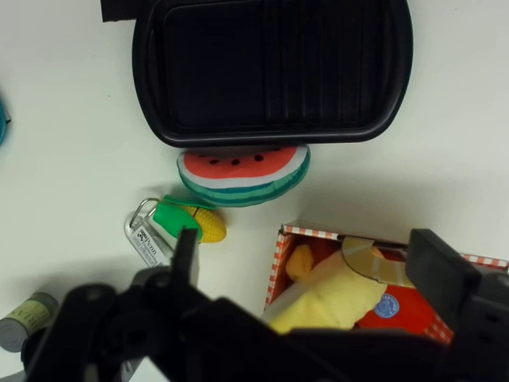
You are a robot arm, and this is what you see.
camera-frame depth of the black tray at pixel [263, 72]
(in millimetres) Estimated at 389 millimetres.
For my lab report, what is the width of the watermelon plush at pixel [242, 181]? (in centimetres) Around 4.7 centimetres across.
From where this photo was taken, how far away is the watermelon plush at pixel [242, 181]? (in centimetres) Its depth is about 36.3 centimetres.
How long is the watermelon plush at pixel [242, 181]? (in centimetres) I make the watermelon plush at pixel [242, 181] about 12.2 centimetres.
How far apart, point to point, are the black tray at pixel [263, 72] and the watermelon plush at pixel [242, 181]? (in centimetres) Around 11.5 centimetres.
